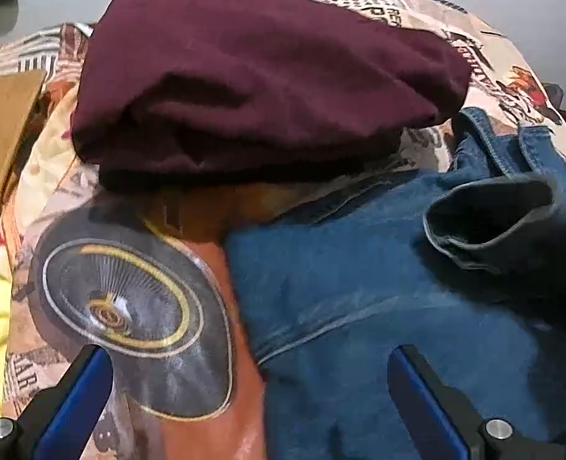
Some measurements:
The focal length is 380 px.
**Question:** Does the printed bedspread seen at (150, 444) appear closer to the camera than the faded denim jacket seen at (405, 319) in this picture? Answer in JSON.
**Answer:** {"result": true}

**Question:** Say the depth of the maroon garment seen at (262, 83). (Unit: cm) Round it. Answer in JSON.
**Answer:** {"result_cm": 19}

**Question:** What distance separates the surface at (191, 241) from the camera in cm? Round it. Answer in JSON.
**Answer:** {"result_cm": 25}

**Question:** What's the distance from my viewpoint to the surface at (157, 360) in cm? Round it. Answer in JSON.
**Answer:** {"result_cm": 19}

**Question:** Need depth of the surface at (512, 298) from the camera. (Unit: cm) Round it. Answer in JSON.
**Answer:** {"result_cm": 21}

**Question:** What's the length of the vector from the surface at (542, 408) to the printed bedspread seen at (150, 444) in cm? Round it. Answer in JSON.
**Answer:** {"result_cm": 21}

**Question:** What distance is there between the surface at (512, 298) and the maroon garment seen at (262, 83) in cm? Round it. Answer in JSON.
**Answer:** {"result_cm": 20}

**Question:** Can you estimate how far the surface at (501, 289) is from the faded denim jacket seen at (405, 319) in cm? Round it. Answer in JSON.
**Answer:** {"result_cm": 7}

